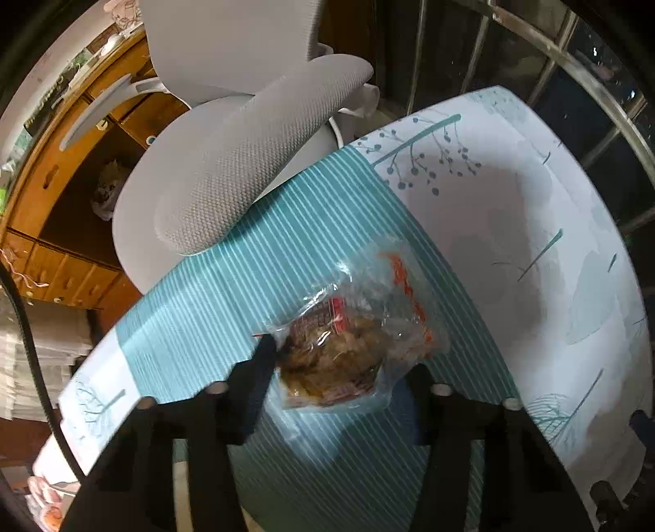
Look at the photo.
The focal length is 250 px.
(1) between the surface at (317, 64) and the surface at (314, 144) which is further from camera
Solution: surface at (314, 144)
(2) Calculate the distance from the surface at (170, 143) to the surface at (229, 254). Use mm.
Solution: 497
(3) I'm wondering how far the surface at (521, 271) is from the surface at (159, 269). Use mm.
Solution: 495
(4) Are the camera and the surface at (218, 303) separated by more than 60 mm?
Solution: Yes.
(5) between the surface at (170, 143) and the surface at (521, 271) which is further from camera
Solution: surface at (170, 143)
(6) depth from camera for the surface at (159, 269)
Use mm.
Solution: 385
